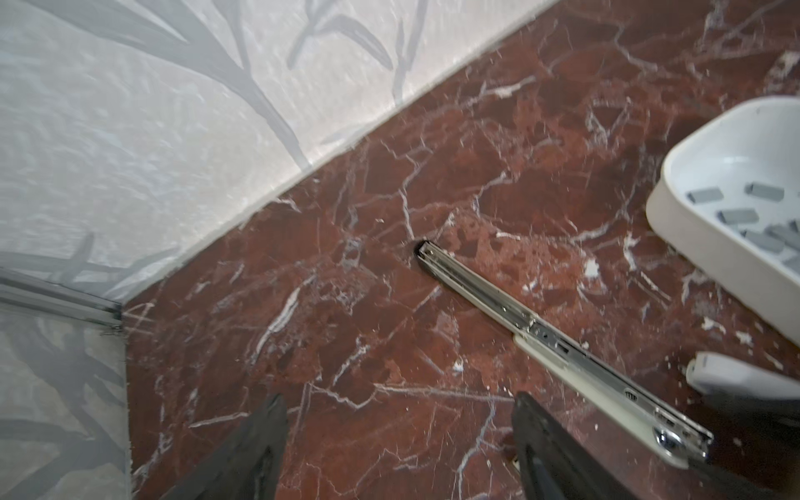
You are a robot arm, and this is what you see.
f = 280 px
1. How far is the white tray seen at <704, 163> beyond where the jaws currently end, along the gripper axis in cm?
25.1 cm.
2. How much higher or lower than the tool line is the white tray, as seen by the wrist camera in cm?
Up: 2.7 cm.
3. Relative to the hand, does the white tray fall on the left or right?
Right.
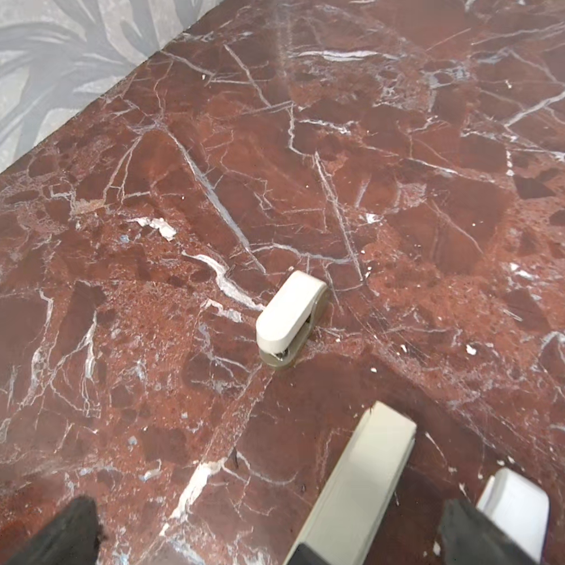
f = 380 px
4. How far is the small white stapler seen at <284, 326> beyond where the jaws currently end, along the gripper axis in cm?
14.6 cm.
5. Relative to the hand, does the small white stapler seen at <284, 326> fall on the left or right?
Right.
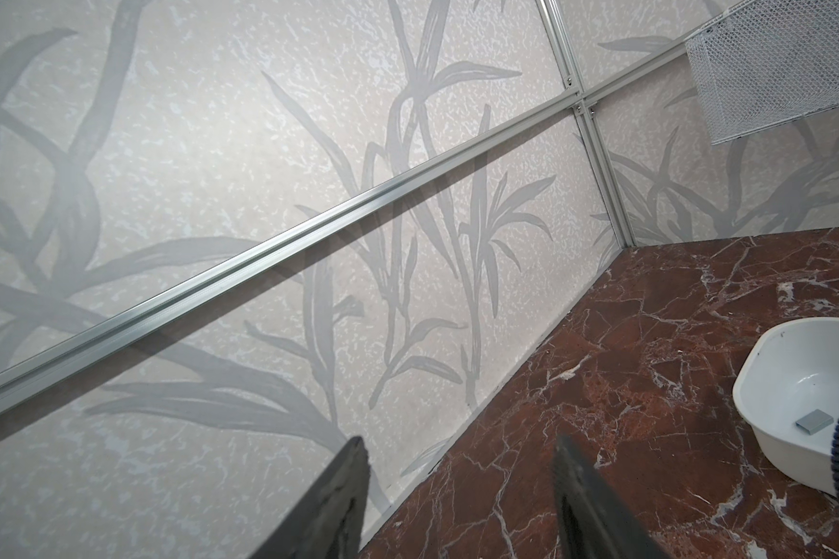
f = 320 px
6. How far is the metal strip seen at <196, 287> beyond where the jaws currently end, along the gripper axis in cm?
26.3 cm.
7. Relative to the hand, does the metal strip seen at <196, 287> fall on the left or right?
Left.
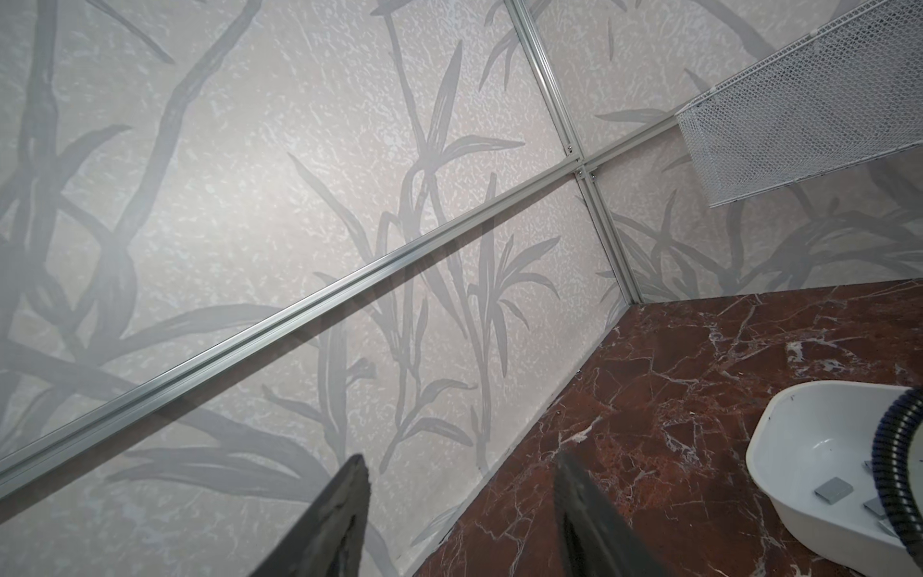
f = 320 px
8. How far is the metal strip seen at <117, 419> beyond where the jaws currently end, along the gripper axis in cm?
18.6 cm.
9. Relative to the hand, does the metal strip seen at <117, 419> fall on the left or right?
Left.
